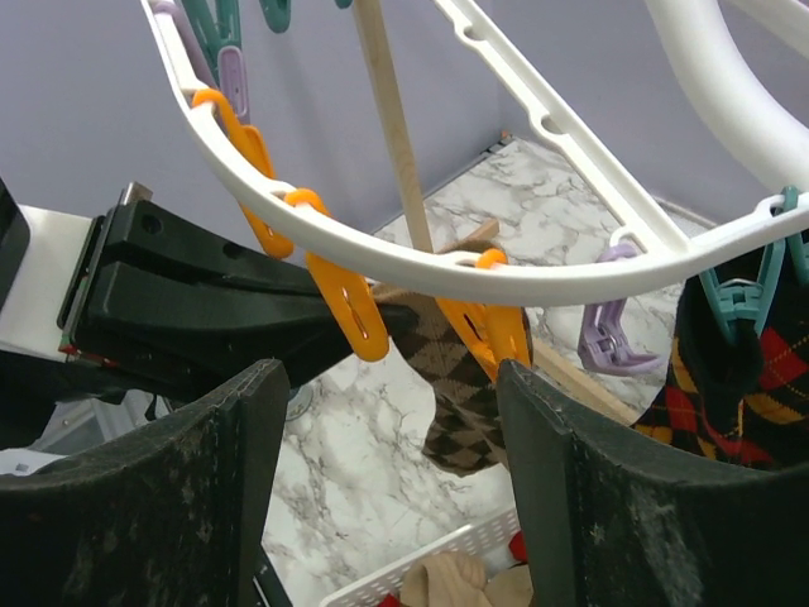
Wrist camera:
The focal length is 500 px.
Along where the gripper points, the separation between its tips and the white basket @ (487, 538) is 2 in.
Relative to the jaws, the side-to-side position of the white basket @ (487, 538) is 3 in right.
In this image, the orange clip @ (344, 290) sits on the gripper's left.
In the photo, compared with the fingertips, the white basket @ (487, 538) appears lower.
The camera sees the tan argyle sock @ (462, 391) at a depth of 10 in.
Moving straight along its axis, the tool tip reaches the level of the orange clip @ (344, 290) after 2 in.
